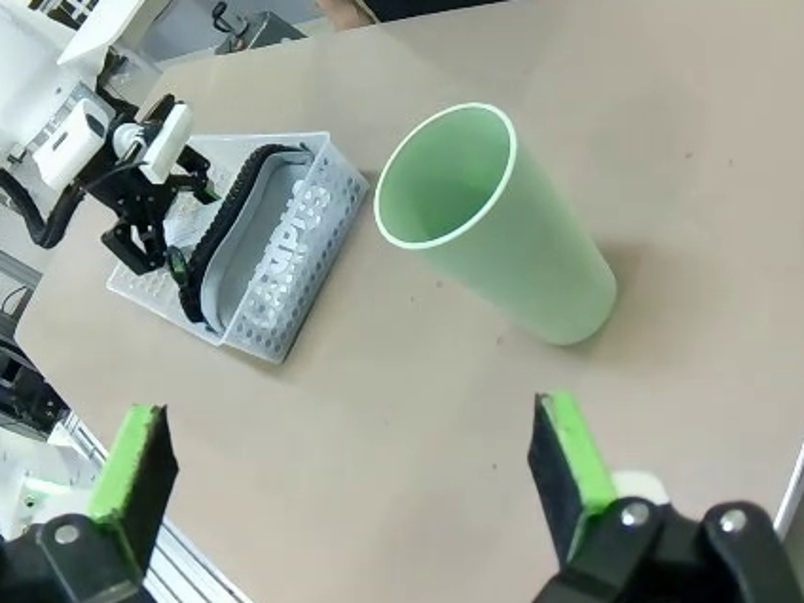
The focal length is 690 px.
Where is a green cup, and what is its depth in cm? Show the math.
Location: (524, 256)
Edge pixels: (468, 285), (542, 170)
Apparent span = √((542 − 468)² + (285 − 170)²) = 137 px
Real span ≈ 7.0 cm
Distance = focal length × real span ÷ apparent span = 690 × 7.0 ÷ 137 = 35.3 cm
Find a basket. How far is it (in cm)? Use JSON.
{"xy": [287, 256], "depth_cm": 58.4}
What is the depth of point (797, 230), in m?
0.337
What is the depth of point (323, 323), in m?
0.590
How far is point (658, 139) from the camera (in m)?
0.441
